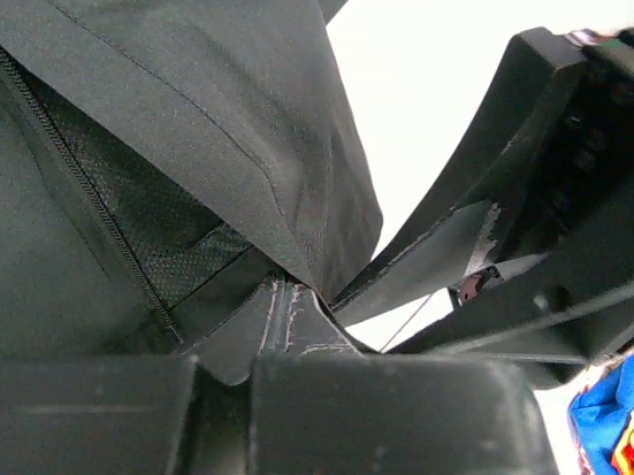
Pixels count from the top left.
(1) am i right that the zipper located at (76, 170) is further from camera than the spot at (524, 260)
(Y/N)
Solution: Y
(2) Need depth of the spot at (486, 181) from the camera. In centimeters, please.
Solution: The camera is 14.2 centimeters from the spot at (486, 181).
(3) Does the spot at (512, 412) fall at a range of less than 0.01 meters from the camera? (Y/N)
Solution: N
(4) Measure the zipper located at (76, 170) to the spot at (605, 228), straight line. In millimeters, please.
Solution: I get 200 millimeters.
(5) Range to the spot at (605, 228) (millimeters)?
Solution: Roughly 108 millimeters from the viewpoint.
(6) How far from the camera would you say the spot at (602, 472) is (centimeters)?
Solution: 59.8 centimeters or so.
